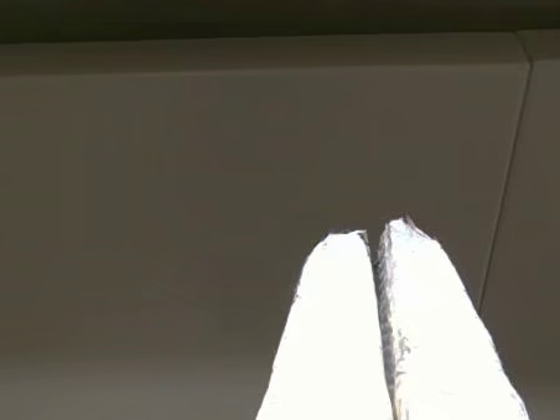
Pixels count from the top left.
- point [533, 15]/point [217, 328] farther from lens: Point [217, 328]
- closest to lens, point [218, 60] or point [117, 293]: Point [218, 60]
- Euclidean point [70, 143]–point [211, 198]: 4 cm
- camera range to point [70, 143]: 21 cm
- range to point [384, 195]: 23 cm
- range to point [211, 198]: 23 cm
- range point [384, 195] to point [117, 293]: 9 cm
